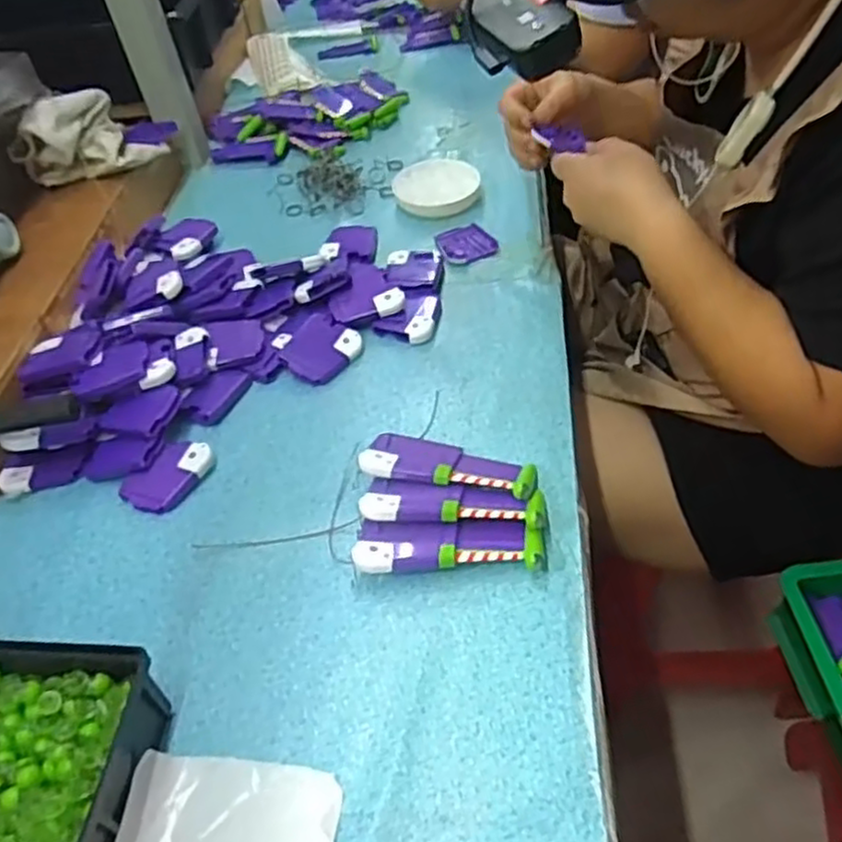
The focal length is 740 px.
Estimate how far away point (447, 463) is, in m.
0.50
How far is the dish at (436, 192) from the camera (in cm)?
77.0
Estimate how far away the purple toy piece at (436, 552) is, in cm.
47.6
